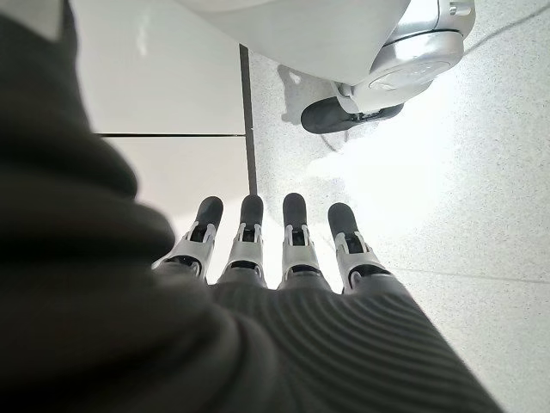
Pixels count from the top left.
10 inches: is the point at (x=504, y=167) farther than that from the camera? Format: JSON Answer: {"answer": true}
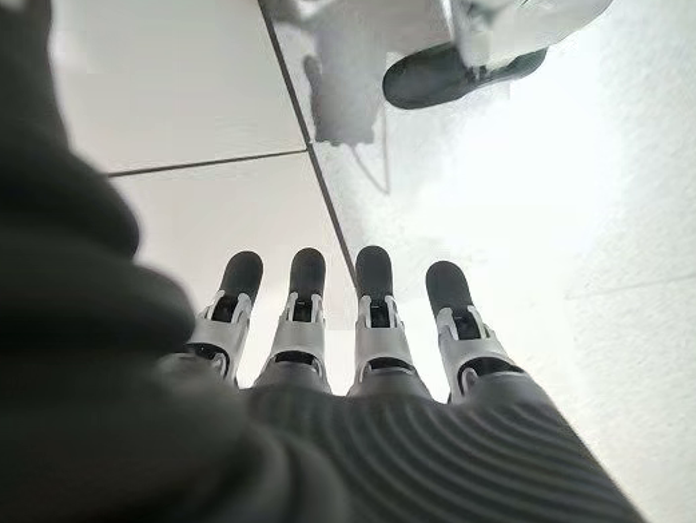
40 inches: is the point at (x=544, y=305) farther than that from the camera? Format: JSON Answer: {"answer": false}
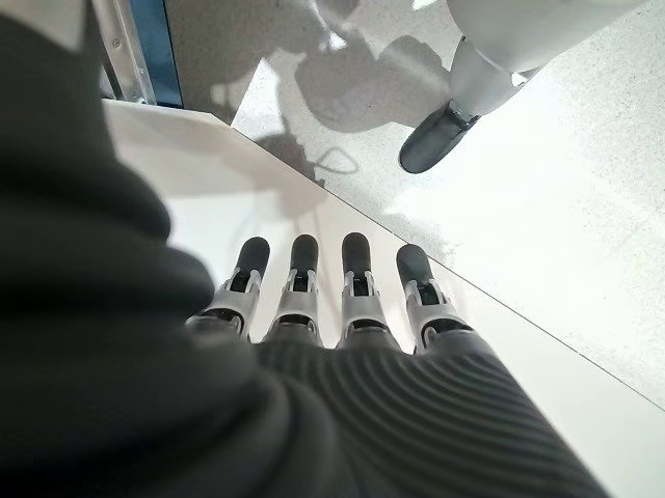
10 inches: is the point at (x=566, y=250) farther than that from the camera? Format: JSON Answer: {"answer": true}
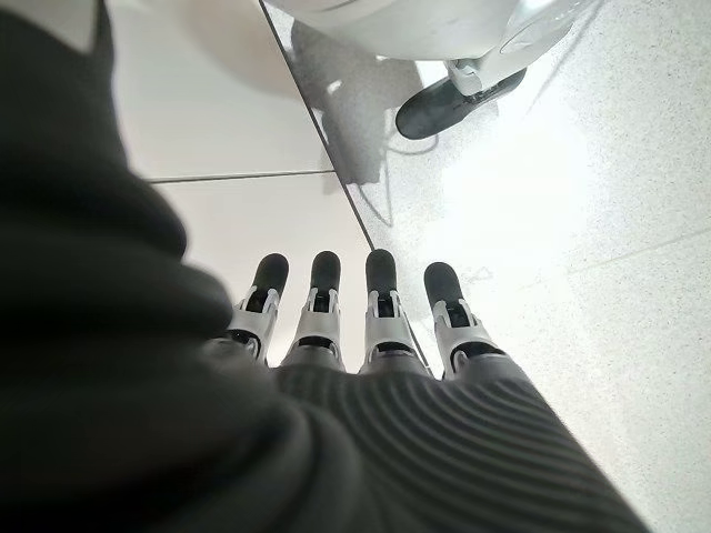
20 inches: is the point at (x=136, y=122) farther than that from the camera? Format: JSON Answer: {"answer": false}
